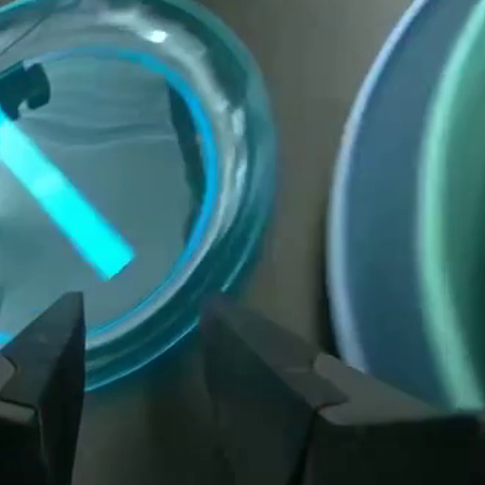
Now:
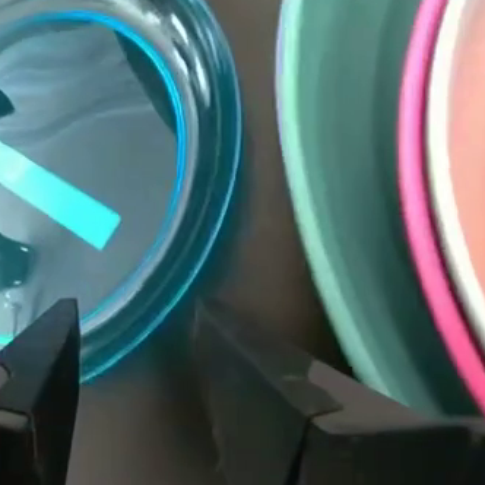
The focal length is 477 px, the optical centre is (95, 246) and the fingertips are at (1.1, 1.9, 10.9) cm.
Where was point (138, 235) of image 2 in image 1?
[146, 275]
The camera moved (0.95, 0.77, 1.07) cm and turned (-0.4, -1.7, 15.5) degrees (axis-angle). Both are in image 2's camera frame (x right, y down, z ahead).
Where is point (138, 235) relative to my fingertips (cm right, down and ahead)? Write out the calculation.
In image 1: (146, 275)
Lens distortion: small
Corrected for the turn = (146, 275) rotated by (0.4, 1.7, -15.5) degrees = (166, 255)
Shift in x = 166 - 138 = 28 px
Pixels from centre = 166 - 95 = 71 px
Depth = (focal length * move right - pixels from centre * move ahead) / shift = (477 * 0.95 - 71 * 1.07) / 28 = (453.15 - 75.97) / 28 = 377.18 / 28 = 13.5 cm
Right of the camera = (x - centre x) * depth / focal length = (138 - 95) * 13.5 / 477 = 1.2 cm
Down from the camera = (y - centre y) * depth / focal length = (235 - 246) * 13.5 / 477 = -0.3 cm
From the fingertips = (right, down, depth) - fingertips = (1.2, -0.3, 13.5) - (1.1, 1.9, 10.9) = (0.1, -2.2, 2.6) cm
Is that point where the fingertips would close? no
